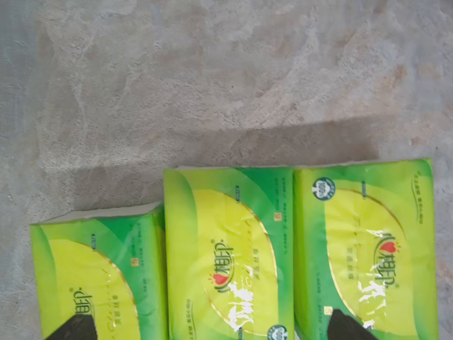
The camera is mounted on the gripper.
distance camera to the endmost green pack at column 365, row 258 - 18.3 centimeters
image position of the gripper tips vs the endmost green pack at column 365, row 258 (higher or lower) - lower
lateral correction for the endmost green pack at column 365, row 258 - right
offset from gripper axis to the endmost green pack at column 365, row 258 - right: 10.8 centimeters, down: 4.2 centimeters
